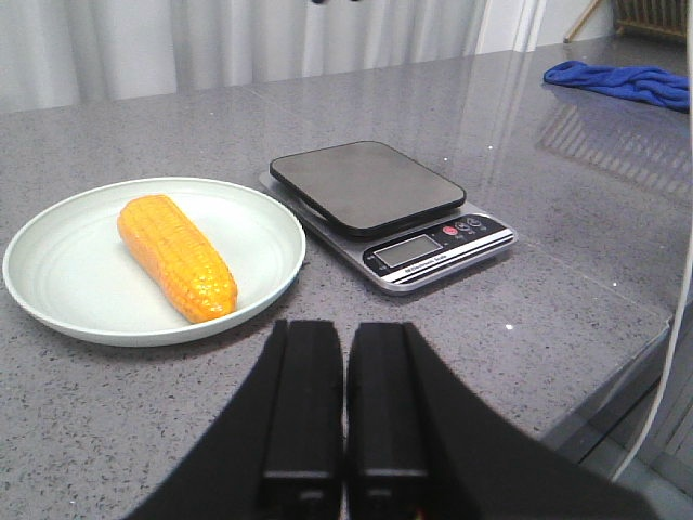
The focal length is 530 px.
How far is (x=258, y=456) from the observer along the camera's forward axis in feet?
0.232

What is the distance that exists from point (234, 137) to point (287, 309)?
31.8cm

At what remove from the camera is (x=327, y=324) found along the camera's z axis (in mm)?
113

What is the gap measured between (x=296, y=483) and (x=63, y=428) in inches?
9.99

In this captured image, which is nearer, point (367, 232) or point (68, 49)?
point (367, 232)

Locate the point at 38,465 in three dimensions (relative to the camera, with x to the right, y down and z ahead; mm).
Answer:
(-148, 110, 256)

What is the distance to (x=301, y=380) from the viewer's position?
0.302ft

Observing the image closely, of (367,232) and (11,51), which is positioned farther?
(11,51)

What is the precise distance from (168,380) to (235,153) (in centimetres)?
32.9

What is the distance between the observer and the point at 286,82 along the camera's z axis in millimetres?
819

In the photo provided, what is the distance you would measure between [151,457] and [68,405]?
6.0cm

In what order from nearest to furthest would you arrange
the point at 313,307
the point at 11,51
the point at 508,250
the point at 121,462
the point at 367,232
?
the point at 121,462
the point at 313,307
the point at 367,232
the point at 508,250
the point at 11,51

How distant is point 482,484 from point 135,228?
0.351 meters

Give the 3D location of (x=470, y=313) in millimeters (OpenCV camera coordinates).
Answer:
(88, 55, 379)

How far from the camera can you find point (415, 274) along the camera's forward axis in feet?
1.270

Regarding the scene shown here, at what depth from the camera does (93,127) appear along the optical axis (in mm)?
612

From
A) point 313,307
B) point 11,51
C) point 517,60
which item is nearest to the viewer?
point 313,307

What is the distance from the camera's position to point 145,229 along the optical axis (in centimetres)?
36.8

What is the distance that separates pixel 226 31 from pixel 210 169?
0.947 ft

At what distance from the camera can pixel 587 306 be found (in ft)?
1.321

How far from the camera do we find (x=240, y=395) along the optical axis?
0.280 ft

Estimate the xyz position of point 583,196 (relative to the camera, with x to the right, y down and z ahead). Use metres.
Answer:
(0.245, -0.041, 0.554)

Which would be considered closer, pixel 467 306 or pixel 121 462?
pixel 121 462
